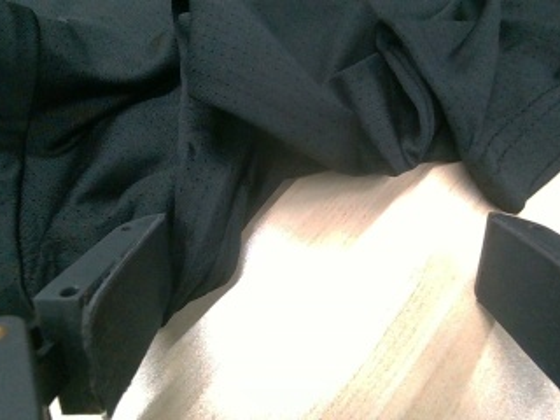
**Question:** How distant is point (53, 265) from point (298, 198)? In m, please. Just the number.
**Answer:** 0.063

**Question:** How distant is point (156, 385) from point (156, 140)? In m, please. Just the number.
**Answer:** 0.063

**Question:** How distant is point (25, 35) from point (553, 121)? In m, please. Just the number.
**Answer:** 0.146

